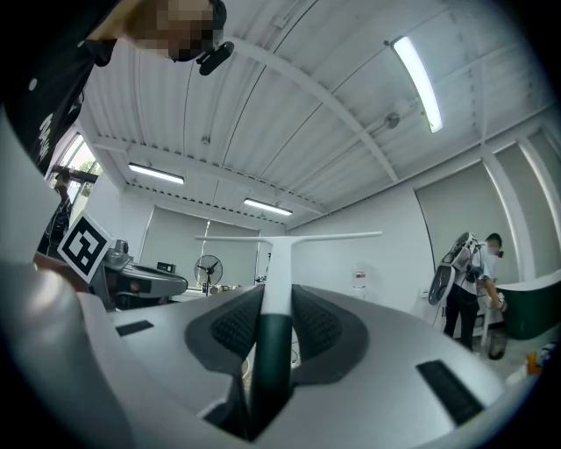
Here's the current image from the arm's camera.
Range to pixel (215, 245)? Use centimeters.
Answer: about 357.5 centimeters
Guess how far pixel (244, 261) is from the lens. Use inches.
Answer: about 153.3 inches
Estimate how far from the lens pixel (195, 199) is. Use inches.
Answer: about 127.3 inches
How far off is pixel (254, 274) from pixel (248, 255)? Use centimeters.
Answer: about 64.1 centimeters
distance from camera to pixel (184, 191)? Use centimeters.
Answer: about 283.4 centimeters
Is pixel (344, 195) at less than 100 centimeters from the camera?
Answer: no
